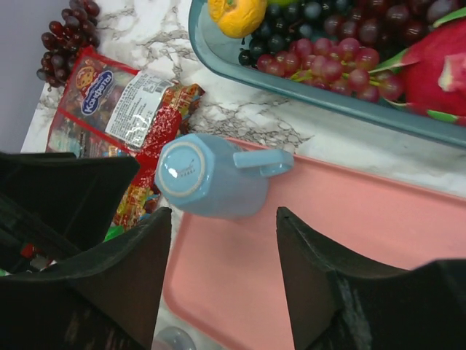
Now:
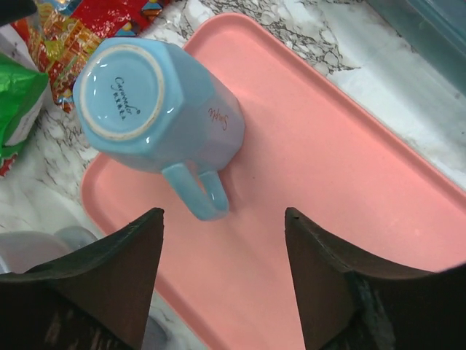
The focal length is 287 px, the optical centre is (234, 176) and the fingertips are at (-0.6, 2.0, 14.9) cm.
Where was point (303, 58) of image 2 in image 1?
[274, 146]
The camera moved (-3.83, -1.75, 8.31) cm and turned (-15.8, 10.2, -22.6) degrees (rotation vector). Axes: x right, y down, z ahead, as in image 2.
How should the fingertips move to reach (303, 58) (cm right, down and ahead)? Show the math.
Same point in image 1: (274, 146)
Lens distortion: small
With the camera's turn undone = (274, 146) rotated by (15.8, -10.2, 22.6) degrees = (249, 73)
Disparity in x = 249 − 303 = -54 px
Pixels from centre = 249 − 234 = 15 px
Depth = (focal length × move right − pixels from centre × move ahead) / disparity = (287 × (-3.83) − 15 × 8.31) / (-54) = (-1099.21 − 124.65) / (-54) = -1223.86 / (-54) = 22.7 cm
Right of the camera = (x − centre x) × depth / focal length = (303 − 234) × 22.7 / 287 = 5.5 cm
Down from the camera = (y − centre y) × depth / focal length = (58 − 176) × 22.7 / 287 = -9.3 cm
Offset = (right, down, depth) − fingertips = (5.5, -9.3, 22.7) − (-0.6, 2.0, 14.9) = (6.1, -11.3, 7.8) cm
If I closed now, would that point be between the fingertips? no
